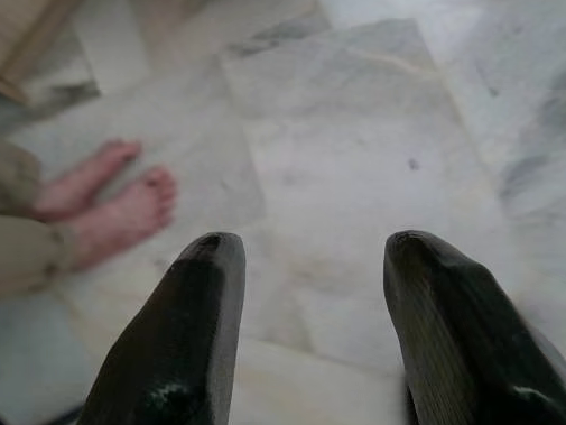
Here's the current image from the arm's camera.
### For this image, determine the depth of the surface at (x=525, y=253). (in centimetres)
62.9 centimetres

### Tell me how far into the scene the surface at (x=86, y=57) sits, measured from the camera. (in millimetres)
882 millimetres

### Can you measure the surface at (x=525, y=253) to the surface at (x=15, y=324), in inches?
34.7 inches

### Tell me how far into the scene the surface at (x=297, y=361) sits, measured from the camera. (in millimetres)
672 millimetres

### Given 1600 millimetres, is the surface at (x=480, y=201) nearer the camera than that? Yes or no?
yes

